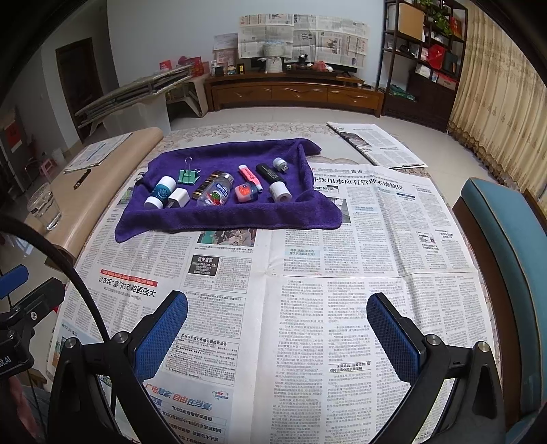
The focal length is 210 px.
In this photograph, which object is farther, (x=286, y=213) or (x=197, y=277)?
(x=286, y=213)

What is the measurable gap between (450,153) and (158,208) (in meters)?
2.417

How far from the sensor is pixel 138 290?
0.818ft

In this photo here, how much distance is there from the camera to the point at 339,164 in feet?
1.417

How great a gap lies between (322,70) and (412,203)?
1925 millimetres

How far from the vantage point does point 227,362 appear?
0.199 metres

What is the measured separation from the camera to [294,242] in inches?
11.90

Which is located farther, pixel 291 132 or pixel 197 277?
pixel 291 132

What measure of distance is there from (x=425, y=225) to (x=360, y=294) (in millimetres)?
204

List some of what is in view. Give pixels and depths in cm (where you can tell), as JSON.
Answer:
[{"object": "white roll", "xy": [280, 190], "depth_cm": 32.7}, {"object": "pink highlighter", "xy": [250, 176], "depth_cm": 37.9}, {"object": "teal chair", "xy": [506, 238]}, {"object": "blue-and-white jar", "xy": [160, 192], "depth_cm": 33.0}, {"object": "purple towel", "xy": [238, 214], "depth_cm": 30.3}, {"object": "green binder clip", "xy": [187, 174], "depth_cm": 38.6}]

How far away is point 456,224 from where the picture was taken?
32.1 centimetres

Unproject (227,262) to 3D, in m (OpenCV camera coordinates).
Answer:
(-0.069, 0.040, 0.282)

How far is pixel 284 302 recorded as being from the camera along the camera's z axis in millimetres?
246

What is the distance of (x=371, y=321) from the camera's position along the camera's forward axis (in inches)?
3.84

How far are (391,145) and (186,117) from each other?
2140 mm

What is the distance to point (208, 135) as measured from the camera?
1.822ft

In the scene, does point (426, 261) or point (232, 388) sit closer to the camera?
point (232, 388)

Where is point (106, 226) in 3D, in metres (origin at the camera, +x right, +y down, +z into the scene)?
(-0.353, -0.014, 0.330)
